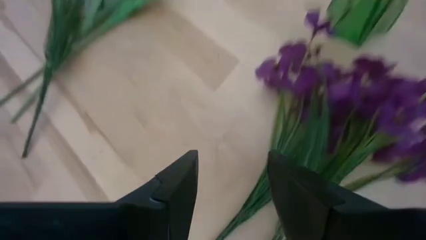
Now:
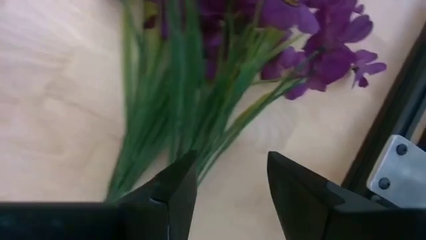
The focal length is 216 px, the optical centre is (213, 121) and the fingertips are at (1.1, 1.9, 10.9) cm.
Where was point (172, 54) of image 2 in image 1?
[306, 131]
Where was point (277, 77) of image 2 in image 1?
[390, 163]
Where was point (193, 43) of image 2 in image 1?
[321, 127]
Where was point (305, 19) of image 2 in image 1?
[414, 129]
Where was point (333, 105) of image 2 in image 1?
out of view
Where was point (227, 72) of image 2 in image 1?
[344, 149]
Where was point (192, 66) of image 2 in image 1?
[319, 139]
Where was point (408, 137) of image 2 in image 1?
out of view
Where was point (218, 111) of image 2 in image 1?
[332, 175]
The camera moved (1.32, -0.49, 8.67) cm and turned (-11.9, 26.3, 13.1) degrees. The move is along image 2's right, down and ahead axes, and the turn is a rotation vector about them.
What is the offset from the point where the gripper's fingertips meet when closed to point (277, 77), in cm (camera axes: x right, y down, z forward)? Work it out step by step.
Same point in image 1: (390, 163)
Lens distortion: small, but the point shifts too little to triangulate reliably
Estimated depth ≈ 16.6 cm
Right of the camera = (x − centre x) × depth ÷ focal length = (277 − 213) × 16.6 ÷ 216 = 4.9 cm
Down from the camera = (y − centre y) × depth ÷ focal length = (77 − 121) × 16.6 ÷ 216 = -3.4 cm
From the fingertips = (right, down, depth) − fingertips = (4.9, -3.4, 16.6) − (1.1, 1.9, 10.9) = (3.8, -5.3, 5.7) cm
Is that point where the fingertips would close? no
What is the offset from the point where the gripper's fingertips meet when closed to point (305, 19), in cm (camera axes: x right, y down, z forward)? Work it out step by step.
Same point in image 1: (414, 129)
Lens distortion: small
Without the rotation = (414, 129) rotated by (11.9, -26.3, -13.1) degrees = (274, 60)
Disparity in y = 60 − 19 = 41 px
Pixels from centre = 60 − 121 = -61 px
Depth = (focal length × move down − pixels from centre × move ahead) ÷ disparity = (216 × (-0.49) − (-61) × 8.67) ÷ 41 = (-105.84 − (-528.87)) ÷ 41 = 423.03 ÷ 41 = 10.3 cm
Right of the camera = (x − centre x) × depth ÷ focal length = (305 − 213) × 10.3 ÷ 216 = 4.4 cm
Down from the camera = (y − centre y) × depth ÷ focal length = (19 − 121) × 10.3 ÷ 216 = -4.9 cm
From the fingertips = (right, down, depth) − fingertips = (4.4, -4.9, 10.3) − (1.1, 1.9, 10.9) = (3.3, -6.8, -0.6) cm
Is that point where the fingertips would close? no
